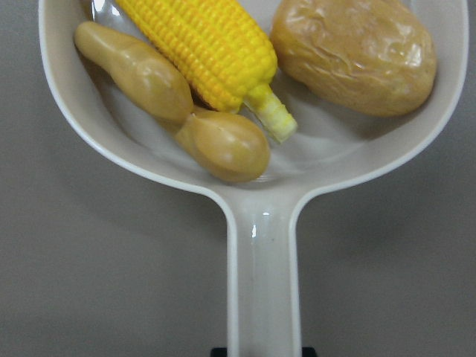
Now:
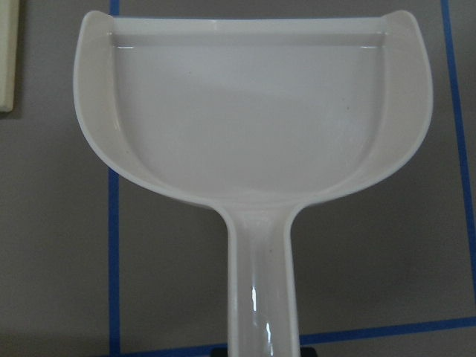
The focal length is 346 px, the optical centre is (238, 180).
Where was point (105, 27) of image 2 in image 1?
out of view
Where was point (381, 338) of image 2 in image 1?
out of view
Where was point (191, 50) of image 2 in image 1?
out of view
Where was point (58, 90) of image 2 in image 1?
out of view
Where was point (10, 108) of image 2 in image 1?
out of view
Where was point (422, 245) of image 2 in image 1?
out of view
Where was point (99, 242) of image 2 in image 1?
out of view
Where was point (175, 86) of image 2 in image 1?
out of view
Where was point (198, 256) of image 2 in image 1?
[38, 318]
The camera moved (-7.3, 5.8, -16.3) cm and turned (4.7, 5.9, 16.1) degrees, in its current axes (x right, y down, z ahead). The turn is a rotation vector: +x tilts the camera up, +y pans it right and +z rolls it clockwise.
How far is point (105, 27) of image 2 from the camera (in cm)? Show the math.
Same point in image 1: out of view, so can't triangulate
Depth ≈ 23.4 cm
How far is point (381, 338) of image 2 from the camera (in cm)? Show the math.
Same point in image 1: out of view, so can't triangulate
Depth ≈ 37.3 cm
